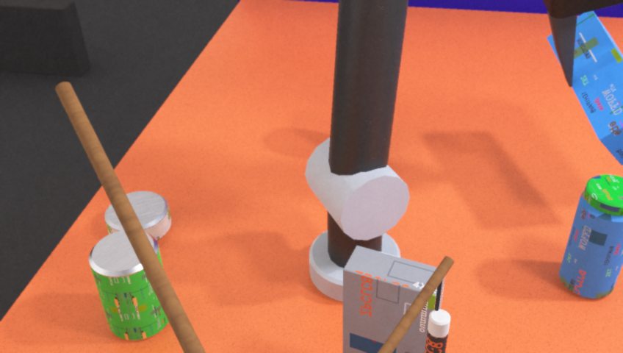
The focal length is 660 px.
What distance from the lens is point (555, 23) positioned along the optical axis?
75.3 centimetres

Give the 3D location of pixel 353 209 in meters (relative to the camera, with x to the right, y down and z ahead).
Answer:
(0.045, 0.036, 0.703)

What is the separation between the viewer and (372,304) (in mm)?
598

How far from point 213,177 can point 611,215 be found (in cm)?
55.7

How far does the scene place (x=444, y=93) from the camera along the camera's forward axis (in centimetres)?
118.9

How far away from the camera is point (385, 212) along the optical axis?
0.726 metres

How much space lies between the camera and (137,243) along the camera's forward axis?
0.291 m

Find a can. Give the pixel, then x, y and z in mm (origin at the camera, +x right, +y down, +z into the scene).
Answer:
(126, 288), at (-196, 119, 698)

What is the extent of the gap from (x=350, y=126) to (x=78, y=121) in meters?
0.388

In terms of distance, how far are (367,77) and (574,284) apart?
370 millimetres

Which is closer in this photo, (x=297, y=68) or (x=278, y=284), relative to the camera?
(x=278, y=284)

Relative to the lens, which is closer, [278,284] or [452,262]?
[452,262]

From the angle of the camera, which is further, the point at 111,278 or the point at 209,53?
the point at 209,53

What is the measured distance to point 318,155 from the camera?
74.9 cm

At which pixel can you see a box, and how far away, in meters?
[599,81], 0.812 meters

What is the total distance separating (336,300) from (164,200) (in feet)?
0.924

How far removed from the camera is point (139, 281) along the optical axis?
27.53 inches

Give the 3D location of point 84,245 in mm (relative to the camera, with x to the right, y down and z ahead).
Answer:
(-305, 93, 884)

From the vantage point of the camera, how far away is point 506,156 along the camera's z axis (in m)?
1.027

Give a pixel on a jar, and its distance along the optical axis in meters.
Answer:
(595, 239), 0.731 meters
